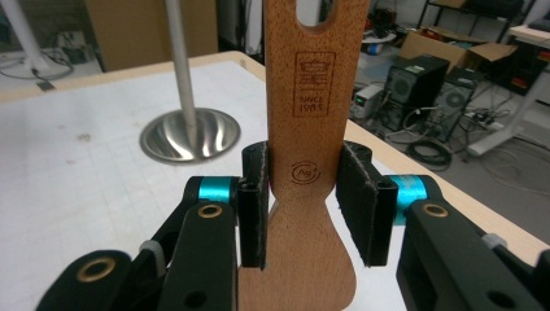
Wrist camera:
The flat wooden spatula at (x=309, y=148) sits 9 cm from the camera.
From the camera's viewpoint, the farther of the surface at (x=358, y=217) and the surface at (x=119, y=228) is the surface at (x=119, y=228).
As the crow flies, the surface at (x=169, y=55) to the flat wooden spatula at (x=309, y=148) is 202 cm.
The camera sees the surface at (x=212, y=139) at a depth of 41 cm.
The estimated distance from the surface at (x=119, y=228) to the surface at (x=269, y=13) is 29 cm.
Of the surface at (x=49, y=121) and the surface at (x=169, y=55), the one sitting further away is the surface at (x=169, y=55).
